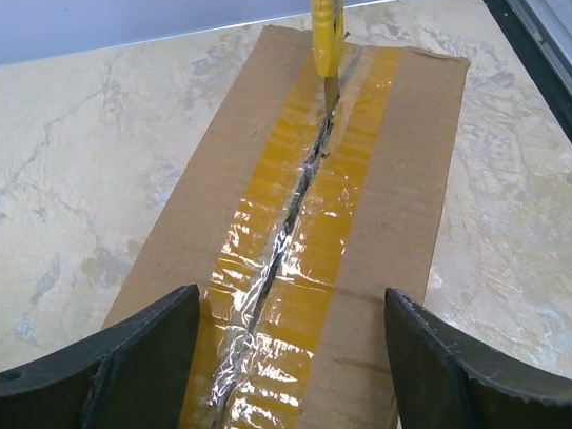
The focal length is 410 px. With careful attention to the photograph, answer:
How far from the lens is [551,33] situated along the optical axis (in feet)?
1.326

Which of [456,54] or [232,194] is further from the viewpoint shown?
[456,54]

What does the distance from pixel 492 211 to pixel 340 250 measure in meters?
0.206

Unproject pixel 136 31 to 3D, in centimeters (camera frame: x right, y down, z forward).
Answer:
(-18.5, -22.8, 52.9)

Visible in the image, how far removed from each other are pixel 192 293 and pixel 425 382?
80mm

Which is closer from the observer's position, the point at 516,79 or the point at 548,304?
the point at 548,304

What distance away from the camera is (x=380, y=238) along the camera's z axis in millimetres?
161

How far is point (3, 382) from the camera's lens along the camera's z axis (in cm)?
7.1

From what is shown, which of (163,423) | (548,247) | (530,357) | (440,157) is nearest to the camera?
(163,423)

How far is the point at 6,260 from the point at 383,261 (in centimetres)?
33.0

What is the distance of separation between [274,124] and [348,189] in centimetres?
5.0

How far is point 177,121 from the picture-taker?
40.8 cm

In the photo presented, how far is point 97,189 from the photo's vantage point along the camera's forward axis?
37.7 centimetres

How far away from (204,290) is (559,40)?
17.27 inches

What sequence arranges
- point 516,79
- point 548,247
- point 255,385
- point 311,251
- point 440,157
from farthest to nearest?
point 516,79 → point 548,247 → point 440,157 → point 311,251 → point 255,385

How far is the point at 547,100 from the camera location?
0.365m

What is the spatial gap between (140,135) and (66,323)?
7.24 inches

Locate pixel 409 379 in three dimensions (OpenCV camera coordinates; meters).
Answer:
(0.034, 0.046, 0.110)

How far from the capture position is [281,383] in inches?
5.36

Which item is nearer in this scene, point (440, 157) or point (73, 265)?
point (440, 157)

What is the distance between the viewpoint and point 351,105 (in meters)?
0.197

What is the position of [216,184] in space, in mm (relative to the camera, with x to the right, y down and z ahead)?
(-30, -13, 182)

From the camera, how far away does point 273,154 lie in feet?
0.610
